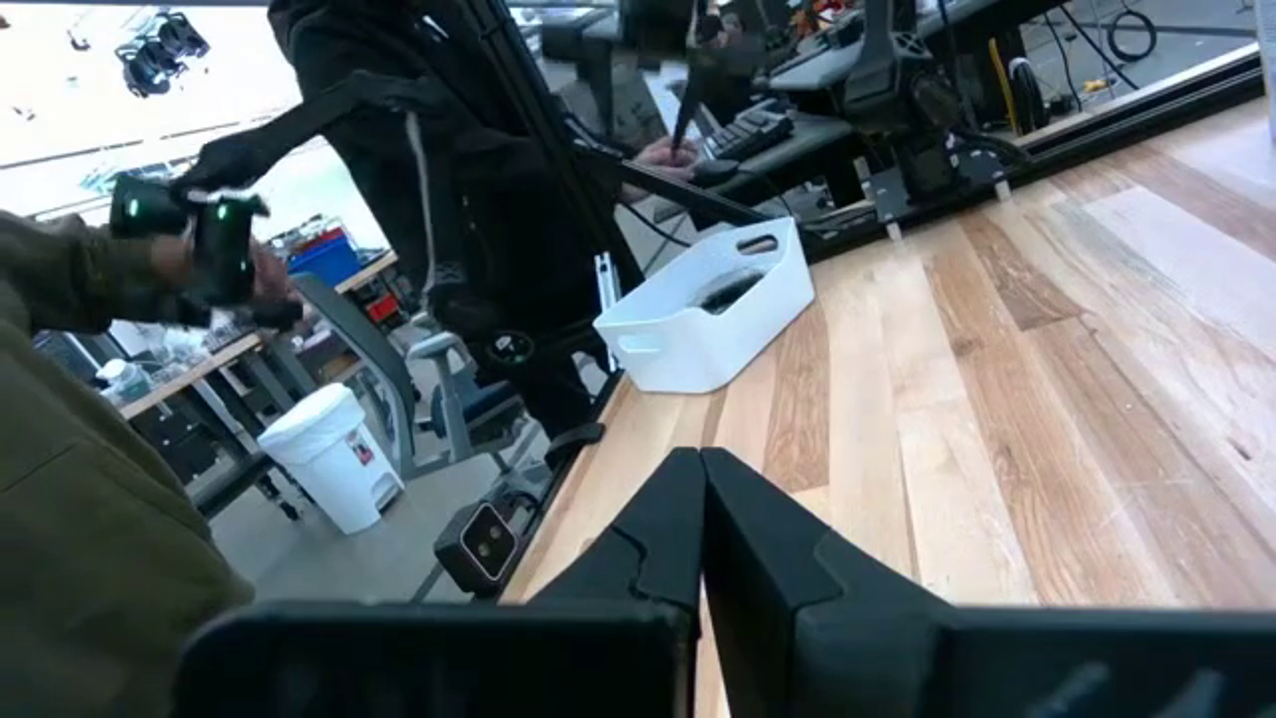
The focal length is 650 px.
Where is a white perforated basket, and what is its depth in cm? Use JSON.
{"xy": [684, 348], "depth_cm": 56.2}
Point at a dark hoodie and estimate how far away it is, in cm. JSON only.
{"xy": [343, 36], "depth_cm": 74.7}
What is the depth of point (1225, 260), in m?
0.394
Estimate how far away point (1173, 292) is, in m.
0.390
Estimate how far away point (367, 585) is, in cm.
244.7
